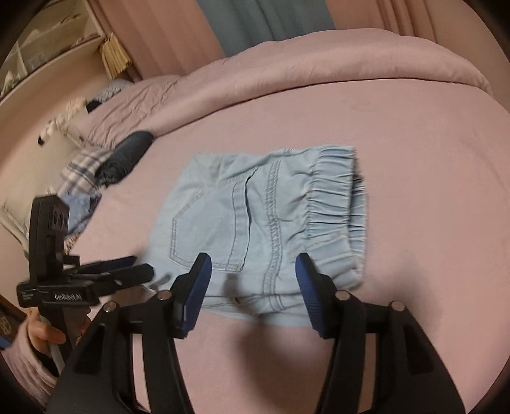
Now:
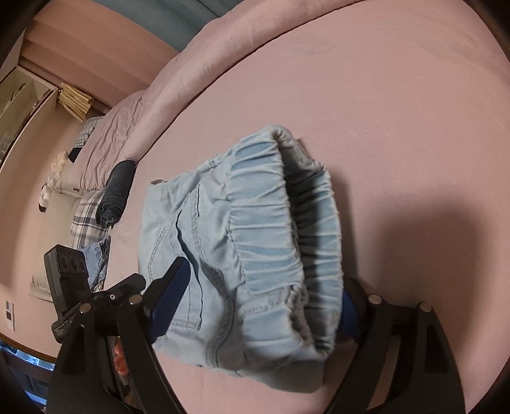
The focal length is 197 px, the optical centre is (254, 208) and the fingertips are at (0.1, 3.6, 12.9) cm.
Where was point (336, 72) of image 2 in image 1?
[374, 130]
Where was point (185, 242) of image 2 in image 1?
[249, 198]
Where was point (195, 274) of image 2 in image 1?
[248, 226]
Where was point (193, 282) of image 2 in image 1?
[242, 233]
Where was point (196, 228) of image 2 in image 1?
[272, 188]
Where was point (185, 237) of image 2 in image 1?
[252, 195]
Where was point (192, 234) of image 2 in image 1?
[266, 192]
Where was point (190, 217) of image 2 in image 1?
[266, 180]
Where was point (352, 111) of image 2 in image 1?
[382, 160]
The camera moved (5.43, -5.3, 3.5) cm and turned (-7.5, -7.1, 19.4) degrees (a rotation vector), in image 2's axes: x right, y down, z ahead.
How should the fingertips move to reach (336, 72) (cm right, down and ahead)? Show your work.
In image 1: (374, 130)
Lens distortion: too large to triangulate
Estimated depth ≈ 13.7 cm
Right of the camera ≈ 7.6 cm
Down from the camera ≈ -12.6 cm
Offset = (right, down, depth) - fingertips = (7.6, -12.6, 13.7) - (0.1, 3.6, 12.9) = (7.5, -16.2, 0.8) cm
Would the fingertips close on that exact spot? no
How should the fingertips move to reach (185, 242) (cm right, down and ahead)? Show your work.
In image 1: (249, 198)
Lens distortion: small
With the camera's turn undone = (249, 198) rotated by (7.5, 7.1, -19.4) degrees = (266, 170)
Parallax in x = 266 - 185 = 81 px
Pixels from centre = 266 - 254 = 12 px
Depth = (focal length × move right - pixels from centre × move ahead) / parallax = (197 × 5.43 - 12 × 3.5) / 81 = (1069.71 - 42) / 81 = 1027.71 / 81 = 12.7 cm
Right of the camera ≈ -4.7 cm
Down from the camera ≈ 2.3 cm
Offset = (right, down, depth) - fingertips = (-4.7, 2.3, 12.7) - (0.1, 3.6, 12.9) = (-4.8, -1.3, -0.2) cm
Would the fingertips close on that exact spot? maybe
